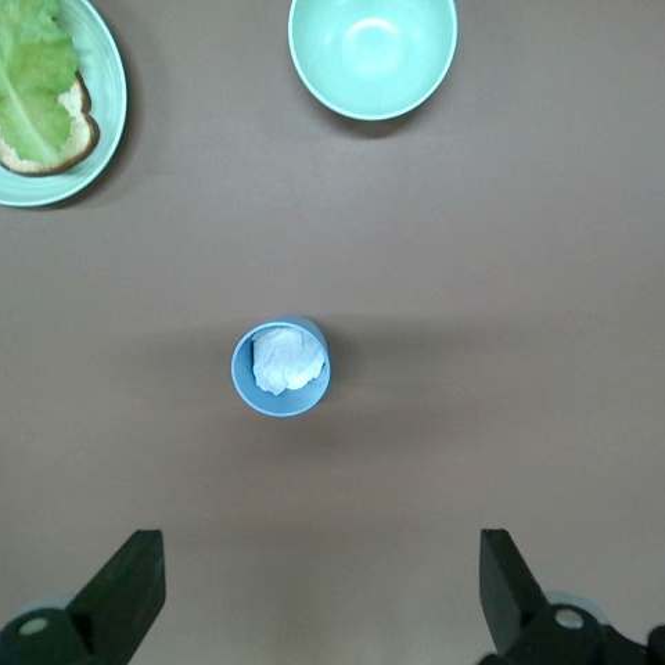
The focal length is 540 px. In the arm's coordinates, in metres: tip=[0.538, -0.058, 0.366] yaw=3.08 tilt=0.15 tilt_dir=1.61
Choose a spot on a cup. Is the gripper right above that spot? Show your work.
Cup: at (280, 367)
Spot straight below the gripper: (341, 314)
Error right in the picture ≈ -0.055 m
Error up in the picture ≈ -0.038 m
Picture right, in the arm's axes = (cos(yaw), sin(yaw)) = (cos(3.08), sin(3.08)) = (-0.998, 0.062)
Picture up, in the arm's axes = (-sin(yaw), cos(yaw)) = (-0.062, -0.998)
Move = error right * picture right + error up * picture up = -0.055 * (-0.998, 0.062) + (-0.038) * (-0.062, -0.998) = (0.057, 0.035) m
Target = tip + move = (0.538, -0.058) + (0.057, 0.035) = (0.595, -0.023) m
Length of the move = sqrt(0.057^2 + 0.035^2) = 0.067 m
Lined up (within 0.02 m)? 0.067 >= 0.02, so no
